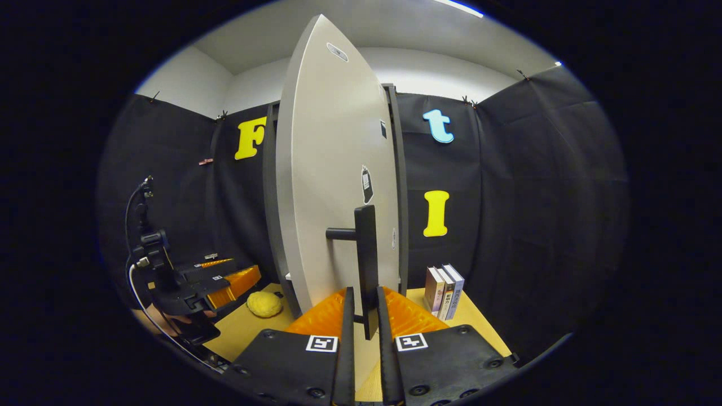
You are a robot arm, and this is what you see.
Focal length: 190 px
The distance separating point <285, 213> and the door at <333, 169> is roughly 6 centimetres.
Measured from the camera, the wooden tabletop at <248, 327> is 34 centimetres away.
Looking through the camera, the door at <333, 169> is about 14 centimetres away.
